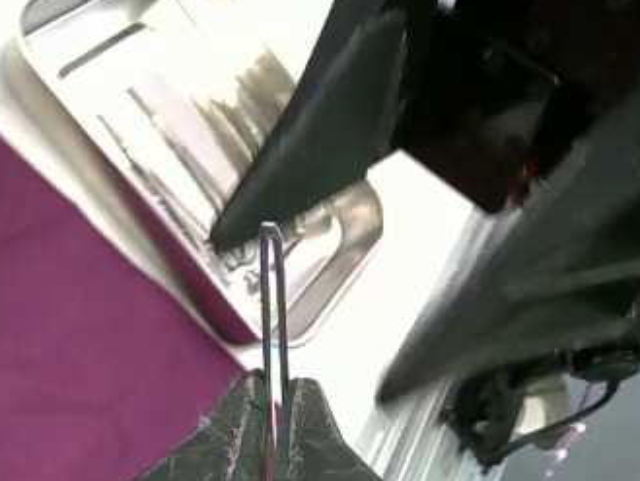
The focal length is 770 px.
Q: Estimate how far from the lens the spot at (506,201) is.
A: It's roughly 8.6 inches from the lens.
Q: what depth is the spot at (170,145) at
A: That's 18.8 inches.
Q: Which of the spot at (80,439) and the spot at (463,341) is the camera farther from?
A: The spot at (80,439) is farther.
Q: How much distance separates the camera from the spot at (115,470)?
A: Around 15.1 inches.
